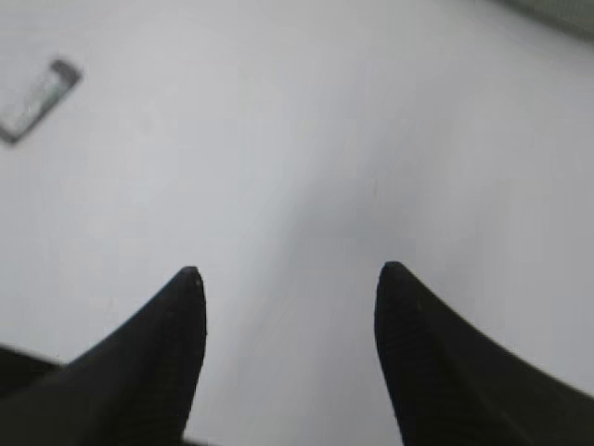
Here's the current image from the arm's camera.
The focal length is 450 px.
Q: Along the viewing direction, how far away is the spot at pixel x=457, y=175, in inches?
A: 12.6 in.
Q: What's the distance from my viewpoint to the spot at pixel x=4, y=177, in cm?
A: 28.1 cm.
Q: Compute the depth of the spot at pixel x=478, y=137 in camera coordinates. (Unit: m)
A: 0.319 m.
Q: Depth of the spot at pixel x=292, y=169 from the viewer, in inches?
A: 11.9 in.
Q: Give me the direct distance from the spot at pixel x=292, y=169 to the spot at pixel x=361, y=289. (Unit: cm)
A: 9.5 cm.
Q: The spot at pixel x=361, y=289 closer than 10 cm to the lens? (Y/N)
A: N.
